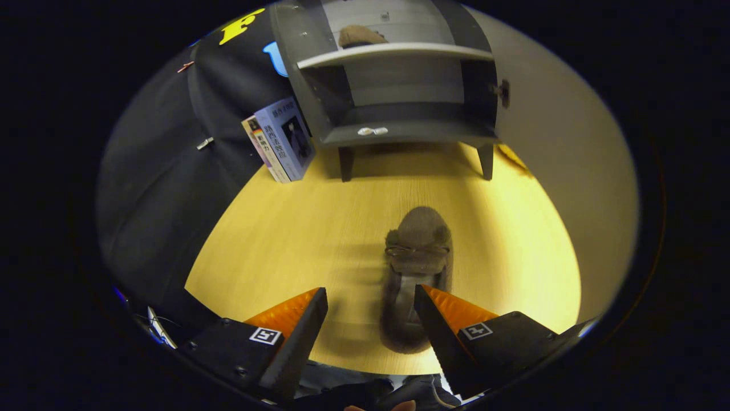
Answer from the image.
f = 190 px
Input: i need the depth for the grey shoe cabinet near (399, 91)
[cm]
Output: 46.1 cm
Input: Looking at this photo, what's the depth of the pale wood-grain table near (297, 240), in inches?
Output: 13.4 in
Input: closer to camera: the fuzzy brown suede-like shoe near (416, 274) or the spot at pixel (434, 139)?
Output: the fuzzy brown suede-like shoe near (416, 274)
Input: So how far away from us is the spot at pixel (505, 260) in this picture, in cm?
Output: 23.6 cm
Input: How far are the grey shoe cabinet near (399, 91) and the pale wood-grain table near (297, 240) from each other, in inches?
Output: 22.0 in
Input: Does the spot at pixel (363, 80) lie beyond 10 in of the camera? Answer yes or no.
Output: yes
